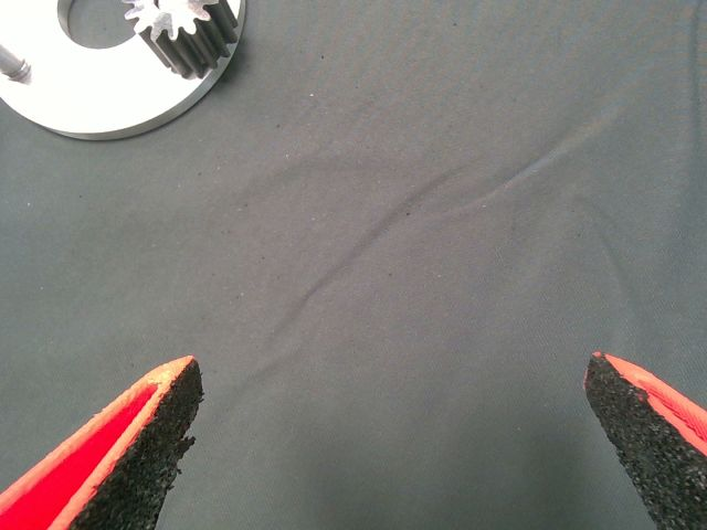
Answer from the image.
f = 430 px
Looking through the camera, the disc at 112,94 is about 197 mm away.
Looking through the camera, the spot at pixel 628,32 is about 195 mm away.
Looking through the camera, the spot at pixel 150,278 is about 189 mm away.
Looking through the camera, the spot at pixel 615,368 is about 89 mm away.
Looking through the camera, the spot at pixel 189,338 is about 185 mm away.
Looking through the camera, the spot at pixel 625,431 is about 85 mm away.
